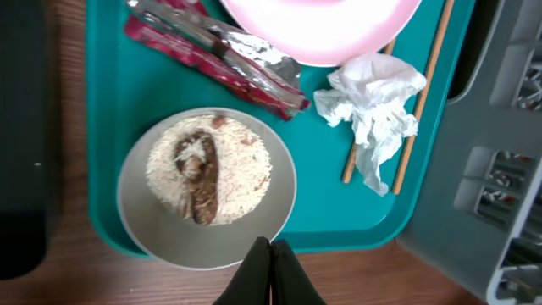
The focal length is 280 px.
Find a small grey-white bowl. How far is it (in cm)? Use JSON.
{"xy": [198, 246], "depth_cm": 21.3}
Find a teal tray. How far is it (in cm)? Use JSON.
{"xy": [144, 88], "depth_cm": 20.0}
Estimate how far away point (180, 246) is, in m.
0.205
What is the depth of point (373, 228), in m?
0.302
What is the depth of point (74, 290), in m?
0.227
